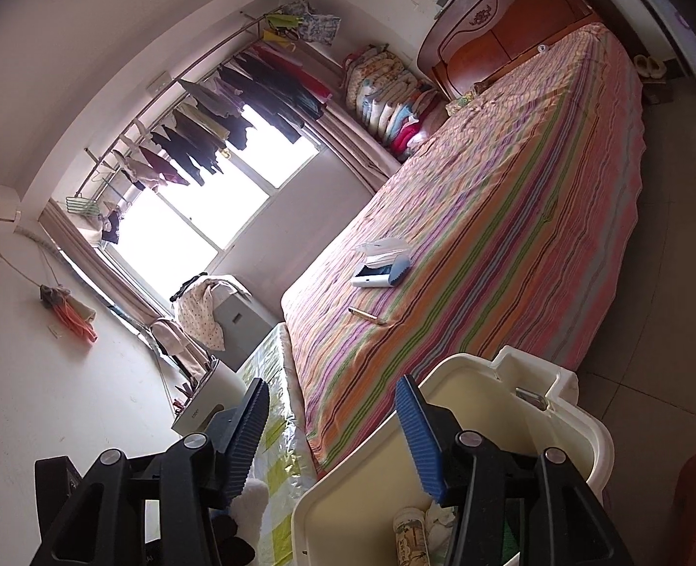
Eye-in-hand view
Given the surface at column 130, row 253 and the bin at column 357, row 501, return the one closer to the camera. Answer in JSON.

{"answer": "bin at column 357, row 501"}

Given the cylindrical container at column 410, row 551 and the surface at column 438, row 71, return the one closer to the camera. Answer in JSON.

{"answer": "cylindrical container at column 410, row 551"}

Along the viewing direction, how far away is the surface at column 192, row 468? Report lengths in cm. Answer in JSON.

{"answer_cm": 5.9}

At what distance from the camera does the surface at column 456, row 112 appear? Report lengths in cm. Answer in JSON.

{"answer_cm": 179.7}

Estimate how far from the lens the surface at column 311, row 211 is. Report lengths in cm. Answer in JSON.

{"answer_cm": 290.8}

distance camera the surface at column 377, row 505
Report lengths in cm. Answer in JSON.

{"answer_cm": 22.4}

